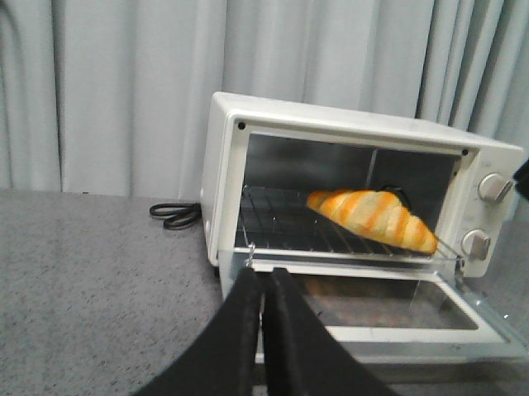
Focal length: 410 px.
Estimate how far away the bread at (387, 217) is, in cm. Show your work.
Physical size ~ 14.6 cm
Opposite edges: (311, 194), (430, 231)
Size in pixels = sqrt((430 - 311)**2 + (231 - 194)**2) = 125 px
Distance = focal length * physical size / size in pixels = 410 * 14.6 / 125 = 47.9 cm
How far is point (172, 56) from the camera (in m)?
0.66
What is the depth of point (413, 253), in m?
0.52
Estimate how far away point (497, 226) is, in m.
0.52
